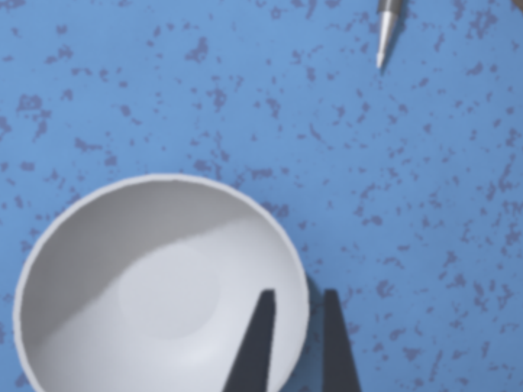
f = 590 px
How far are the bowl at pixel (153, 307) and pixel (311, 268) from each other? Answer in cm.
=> 10.6 cm
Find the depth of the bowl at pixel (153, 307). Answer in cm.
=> 37.9 cm
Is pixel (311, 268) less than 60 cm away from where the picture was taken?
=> yes
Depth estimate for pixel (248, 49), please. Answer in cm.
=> 37.8 cm
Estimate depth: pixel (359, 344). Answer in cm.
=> 40.6 cm
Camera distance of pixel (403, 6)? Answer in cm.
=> 39.1 cm
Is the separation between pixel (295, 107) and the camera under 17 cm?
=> no
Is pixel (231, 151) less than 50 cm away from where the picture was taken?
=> yes
